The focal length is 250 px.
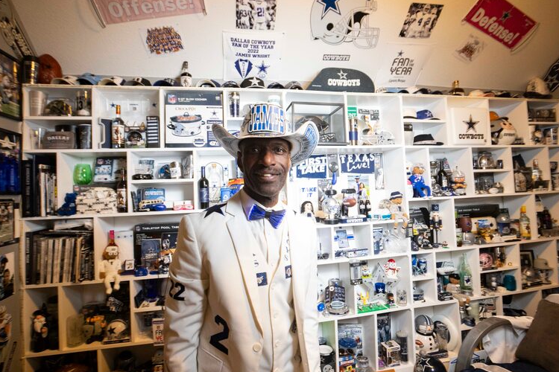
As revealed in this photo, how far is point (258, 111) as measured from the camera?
3.60 ft

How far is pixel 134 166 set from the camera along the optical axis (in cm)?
223

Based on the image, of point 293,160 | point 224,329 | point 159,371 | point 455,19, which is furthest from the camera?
point 455,19

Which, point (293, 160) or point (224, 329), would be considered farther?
point (293, 160)

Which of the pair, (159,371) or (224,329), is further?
(159,371)

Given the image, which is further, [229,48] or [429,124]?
[429,124]

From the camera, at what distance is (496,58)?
2.80 m

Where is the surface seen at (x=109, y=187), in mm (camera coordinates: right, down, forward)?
(-1620, 6, 2323)

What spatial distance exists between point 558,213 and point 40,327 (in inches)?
215

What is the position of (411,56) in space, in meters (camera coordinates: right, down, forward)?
(1.39, -1.38, 2.60)

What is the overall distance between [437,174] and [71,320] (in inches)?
148

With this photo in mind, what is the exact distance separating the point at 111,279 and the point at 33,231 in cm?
74

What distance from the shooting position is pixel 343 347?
2.51 m

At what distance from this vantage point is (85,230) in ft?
6.80

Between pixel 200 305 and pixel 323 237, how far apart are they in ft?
5.21

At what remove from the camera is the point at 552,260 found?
9.71ft

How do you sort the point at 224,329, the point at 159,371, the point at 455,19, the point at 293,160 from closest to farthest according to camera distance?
1. the point at 224,329
2. the point at 293,160
3. the point at 159,371
4. the point at 455,19

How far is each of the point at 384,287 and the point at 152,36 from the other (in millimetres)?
3232

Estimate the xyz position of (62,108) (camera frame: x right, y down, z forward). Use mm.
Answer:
(-1825, -660, 2032)

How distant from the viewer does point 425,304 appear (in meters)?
2.52

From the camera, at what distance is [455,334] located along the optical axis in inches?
103

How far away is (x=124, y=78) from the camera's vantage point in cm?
227

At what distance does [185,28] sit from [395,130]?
2.23 m
